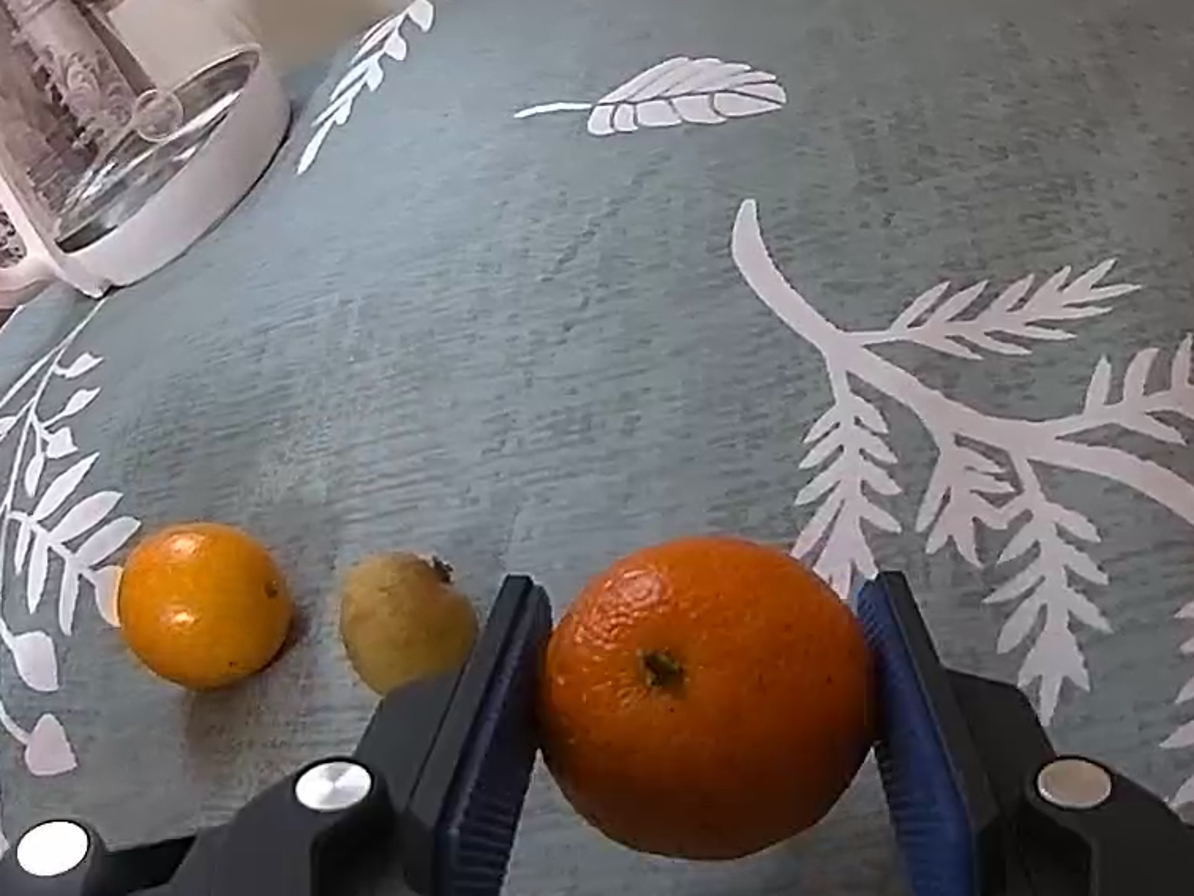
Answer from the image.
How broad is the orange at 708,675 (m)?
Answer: Around 0.04 m
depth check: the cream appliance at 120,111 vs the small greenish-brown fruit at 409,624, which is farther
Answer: The cream appliance
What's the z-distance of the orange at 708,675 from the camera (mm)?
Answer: Around 97 mm
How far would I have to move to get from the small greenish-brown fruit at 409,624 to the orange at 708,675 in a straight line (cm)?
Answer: Around 8 cm
